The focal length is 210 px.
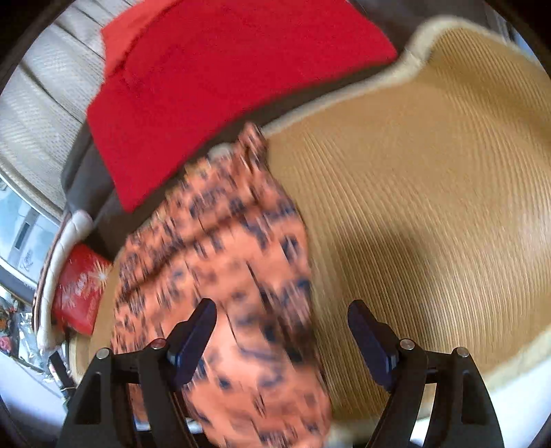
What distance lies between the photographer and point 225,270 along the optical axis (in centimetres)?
20.2

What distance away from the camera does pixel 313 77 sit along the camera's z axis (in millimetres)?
307

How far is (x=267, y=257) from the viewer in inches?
7.45

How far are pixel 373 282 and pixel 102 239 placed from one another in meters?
0.806

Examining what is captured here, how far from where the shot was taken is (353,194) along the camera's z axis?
0.634 feet

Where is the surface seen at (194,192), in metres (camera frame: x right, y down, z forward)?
(-0.129, -0.076, 0.307)

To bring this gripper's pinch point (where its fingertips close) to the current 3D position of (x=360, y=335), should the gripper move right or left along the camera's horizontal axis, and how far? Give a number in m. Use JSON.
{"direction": "right", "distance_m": 0.040}

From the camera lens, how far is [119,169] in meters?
0.437

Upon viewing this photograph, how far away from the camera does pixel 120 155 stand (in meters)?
0.420

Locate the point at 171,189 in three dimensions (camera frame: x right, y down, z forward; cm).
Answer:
(-26.3, -12.8, 46.8)

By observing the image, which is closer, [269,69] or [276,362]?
[276,362]

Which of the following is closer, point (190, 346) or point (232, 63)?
point (190, 346)

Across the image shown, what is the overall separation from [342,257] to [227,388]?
0.158 metres

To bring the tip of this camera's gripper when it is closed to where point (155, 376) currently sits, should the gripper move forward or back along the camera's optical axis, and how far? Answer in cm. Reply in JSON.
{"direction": "back", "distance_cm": 7.5}

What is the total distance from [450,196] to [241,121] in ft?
1.248

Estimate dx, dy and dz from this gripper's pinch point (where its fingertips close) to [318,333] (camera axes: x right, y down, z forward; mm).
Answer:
(30, 35, 23)

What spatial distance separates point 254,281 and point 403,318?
0.127 m

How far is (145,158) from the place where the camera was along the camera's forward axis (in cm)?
41.9

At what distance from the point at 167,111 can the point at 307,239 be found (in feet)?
1.402

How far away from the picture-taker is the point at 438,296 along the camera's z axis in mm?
117

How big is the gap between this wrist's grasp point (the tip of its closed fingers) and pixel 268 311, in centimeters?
4.7

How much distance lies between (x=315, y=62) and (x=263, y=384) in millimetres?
476

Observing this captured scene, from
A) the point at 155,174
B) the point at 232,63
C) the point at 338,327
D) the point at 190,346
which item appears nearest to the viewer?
the point at 190,346

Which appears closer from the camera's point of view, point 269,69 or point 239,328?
point 239,328

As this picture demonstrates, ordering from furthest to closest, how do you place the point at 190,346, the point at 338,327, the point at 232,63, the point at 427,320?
the point at 232,63 → the point at 338,327 → the point at 427,320 → the point at 190,346

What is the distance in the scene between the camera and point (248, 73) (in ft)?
1.019

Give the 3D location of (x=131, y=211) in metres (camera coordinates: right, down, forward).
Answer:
(-0.419, -0.086, 0.502)
